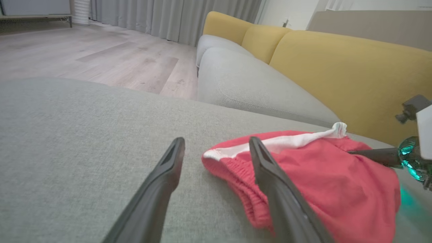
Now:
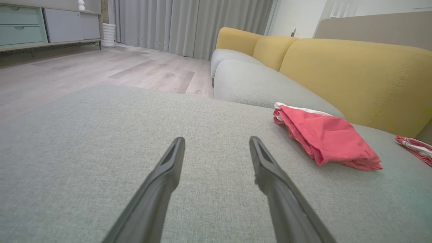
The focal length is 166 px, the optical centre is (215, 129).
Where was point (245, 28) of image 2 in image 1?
[235, 13]
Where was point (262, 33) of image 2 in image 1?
[253, 20]
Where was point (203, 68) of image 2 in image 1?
[188, 54]
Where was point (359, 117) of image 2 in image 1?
[356, 124]
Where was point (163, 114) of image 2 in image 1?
[101, 137]
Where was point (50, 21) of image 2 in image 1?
out of view
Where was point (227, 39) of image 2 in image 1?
[215, 24]
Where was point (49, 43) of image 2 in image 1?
[4, 16]
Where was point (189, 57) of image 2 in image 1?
[174, 42]
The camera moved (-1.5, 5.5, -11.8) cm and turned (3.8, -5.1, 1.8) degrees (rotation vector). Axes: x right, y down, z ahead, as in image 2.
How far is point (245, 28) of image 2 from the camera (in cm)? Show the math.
Same point in image 1: (235, 13)
Lens distortion: small
Without the rotation = (235, 13) rotated by (-3.8, 5.1, -1.8) degrees = (246, 27)
Parallax in x = 246 - 245 = 1 px, too small to triangulate
Depth ≈ 331.7 cm
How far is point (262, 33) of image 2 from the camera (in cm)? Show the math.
Same point in image 1: (253, 20)
Lens distortion: small
Without the rotation = (253, 20) rotated by (-3.8, 5.1, -1.8) degrees = (264, 32)
Parallax in x = 264 - 262 = 2 px, too small to triangulate
Depth ≈ 336.4 cm
